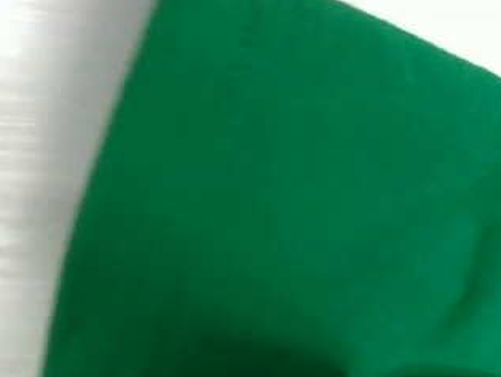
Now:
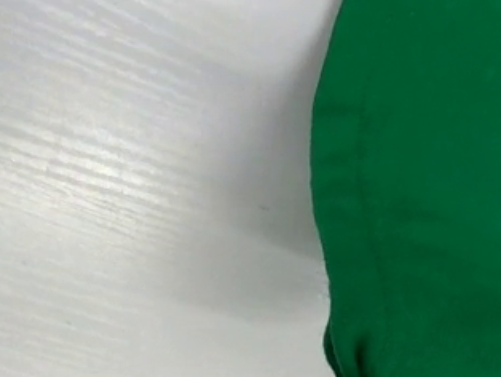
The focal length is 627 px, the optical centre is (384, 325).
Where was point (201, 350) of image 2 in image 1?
out of view
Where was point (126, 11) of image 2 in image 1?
out of view
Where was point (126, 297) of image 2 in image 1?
out of view
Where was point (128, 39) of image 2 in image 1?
out of view
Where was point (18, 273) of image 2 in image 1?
out of view
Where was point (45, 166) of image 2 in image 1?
out of view
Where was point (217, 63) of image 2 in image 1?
out of view
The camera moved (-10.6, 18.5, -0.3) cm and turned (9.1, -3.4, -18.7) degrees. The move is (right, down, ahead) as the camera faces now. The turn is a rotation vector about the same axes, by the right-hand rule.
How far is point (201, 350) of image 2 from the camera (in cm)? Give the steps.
Match in image 1: out of view, so can't triangulate
Estimated depth ≈ 21.4 cm
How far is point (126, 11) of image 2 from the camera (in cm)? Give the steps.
Match in image 1: out of view, so can't triangulate
Estimated depth ≈ 16.5 cm
